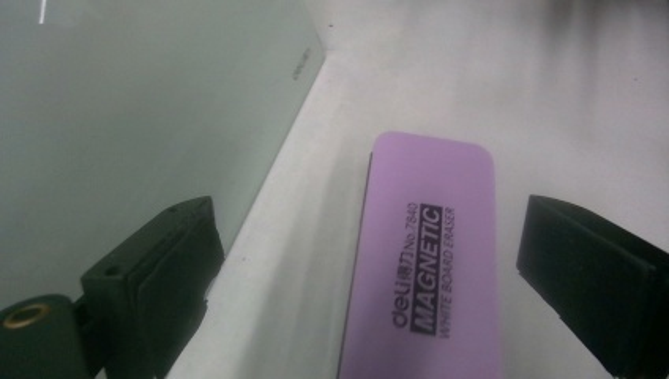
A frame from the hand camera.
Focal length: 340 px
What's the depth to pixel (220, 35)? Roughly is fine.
approximately 5 inches
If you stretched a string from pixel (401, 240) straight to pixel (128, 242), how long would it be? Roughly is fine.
approximately 3 inches
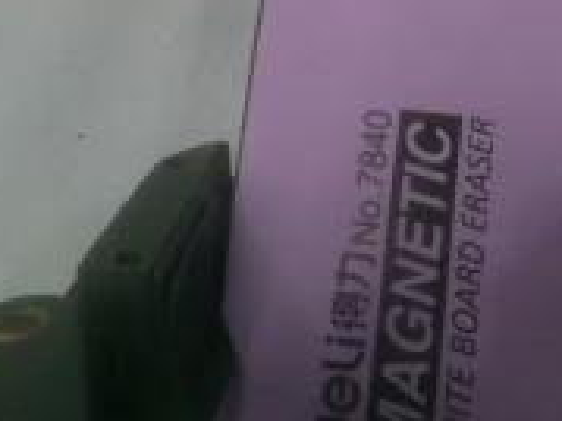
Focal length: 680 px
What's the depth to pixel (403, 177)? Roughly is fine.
approximately 3 inches
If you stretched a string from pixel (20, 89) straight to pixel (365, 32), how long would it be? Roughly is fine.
approximately 3 inches
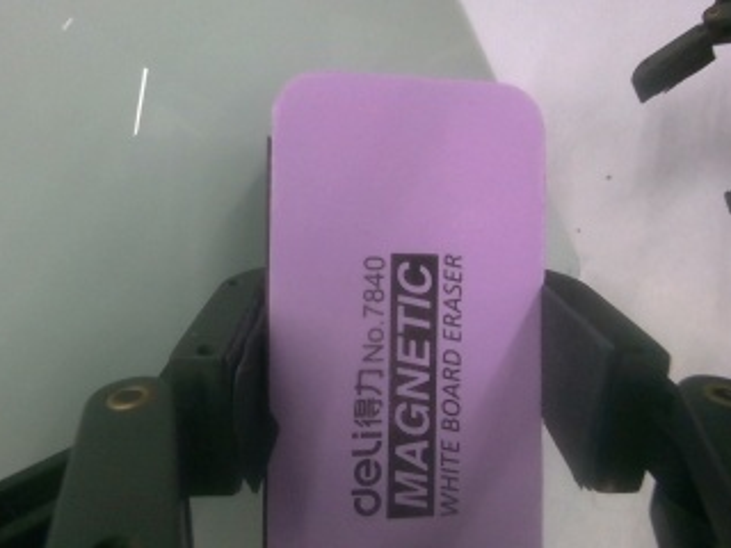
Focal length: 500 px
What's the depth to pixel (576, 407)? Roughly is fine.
approximately 3 inches
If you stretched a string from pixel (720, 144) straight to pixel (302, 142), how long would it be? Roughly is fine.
approximately 14 inches
